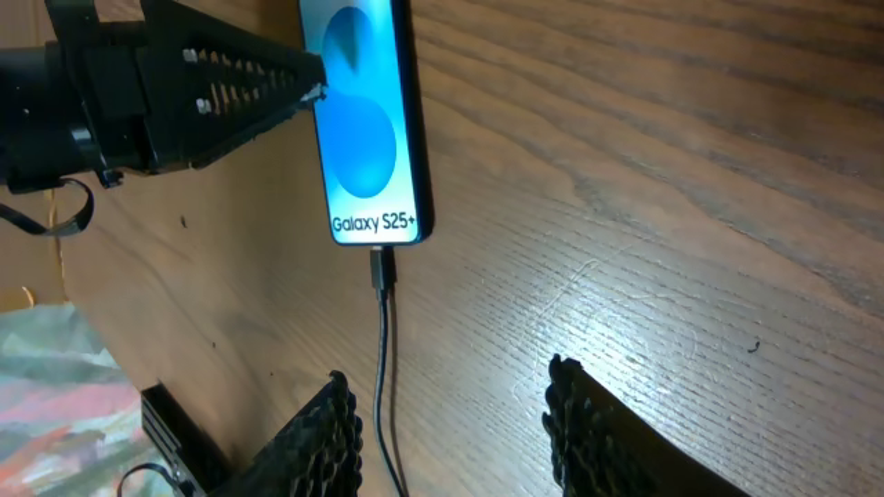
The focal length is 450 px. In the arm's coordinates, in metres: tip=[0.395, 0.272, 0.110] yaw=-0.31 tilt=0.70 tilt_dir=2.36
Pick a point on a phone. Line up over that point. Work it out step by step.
Phone: pixel (357, 29)
Going straight down, the gripper lands at: (607, 300)
Gap right in the picture ≈ -0.129 m
Gap up in the picture ≈ 0.129 m
Picture right, in the arm's axes = (cos(yaw), sin(yaw)) = (cos(-0.31), sin(-0.31)) = (0.952, -0.305)
Picture up, in the arm's axes = (-sin(yaw), cos(yaw)) = (0.305, 0.952)
Move = gap right × picture right + gap up × picture up = -0.129 × (0.952, -0.305) + 0.129 × (0.305, 0.952) = (-0.083, 0.162) m
New position = tip + move = (0.395, 0.272) + (-0.083, 0.162) = (0.312, 0.434) m
Distance to move = √((-0.083)² + 0.162²) = 0.182 m
Lined up already (within 0.02 m)? 0.182 ≥ 0.02, so no
